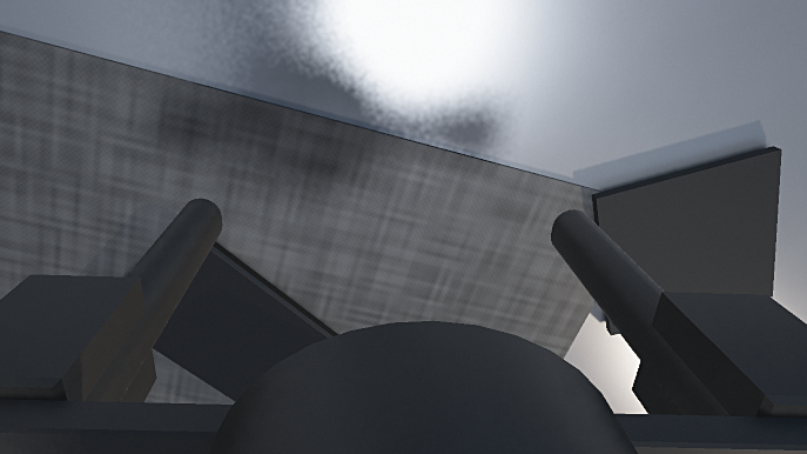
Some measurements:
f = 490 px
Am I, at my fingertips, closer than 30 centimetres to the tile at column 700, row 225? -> Yes
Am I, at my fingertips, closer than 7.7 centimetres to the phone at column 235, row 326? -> No
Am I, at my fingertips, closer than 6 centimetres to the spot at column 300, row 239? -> No
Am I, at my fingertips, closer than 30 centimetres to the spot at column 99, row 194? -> Yes
